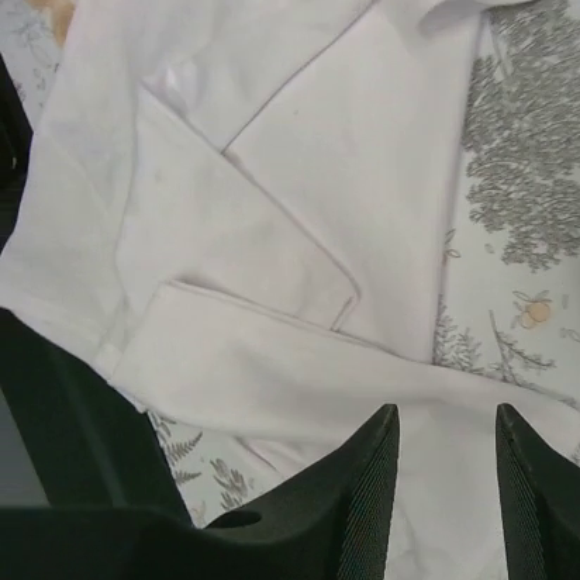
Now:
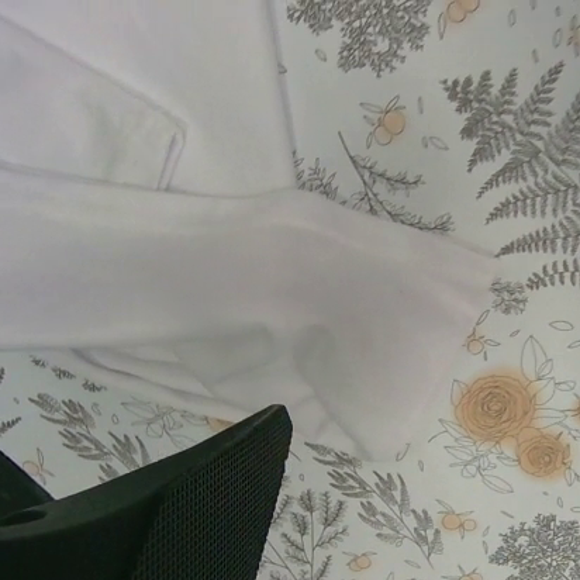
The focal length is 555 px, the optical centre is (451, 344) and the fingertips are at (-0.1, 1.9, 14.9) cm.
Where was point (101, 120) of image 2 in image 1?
[307, 277]
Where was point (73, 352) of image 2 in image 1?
[236, 439]
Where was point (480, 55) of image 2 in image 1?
out of view
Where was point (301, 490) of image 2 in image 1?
out of view
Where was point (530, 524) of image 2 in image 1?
out of view
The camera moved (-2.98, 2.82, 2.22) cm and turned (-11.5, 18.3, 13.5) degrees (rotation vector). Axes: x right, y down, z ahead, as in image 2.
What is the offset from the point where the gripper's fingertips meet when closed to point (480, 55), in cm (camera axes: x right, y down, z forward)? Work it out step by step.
Match in image 1: out of view, so can't triangulate
Depth: about 24.1 cm
Right of the camera = (x - centre x) * depth / focal length = (480 - 451) * 24.1 / 555 = 1.3 cm
Down from the camera = (y - centre y) * depth / focal length = (55 - 344) * 24.1 / 555 = -12.5 cm
Offset = (right, down, depth) - fingertips = (1.3, -12.5, 24.1) - (-0.1, 1.9, 14.9) = (1.4, -14.4, 9.2) cm
Is that point where the fingertips would close? no
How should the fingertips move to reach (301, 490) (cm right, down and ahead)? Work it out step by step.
Match in image 1: out of view, so can't triangulate
Depth: about 31.3 cm
Right of the camera = (x - centre x) * depth / focal length = (301 - 451) * 31.3 / 555 = -8.5 cm
Down from the camera = (y - centre y) * depth / focal length = (490 - 344) * 31.3 / 555 = 8.2 cm
Offset = (right, down, depth) - fingertips = (-8.5, 8.2, 31.3) - (-0.1, 1.9, 14.9) = (-8.4, 6.3, 16.4) cm
Is that point where the fingertips would close? no
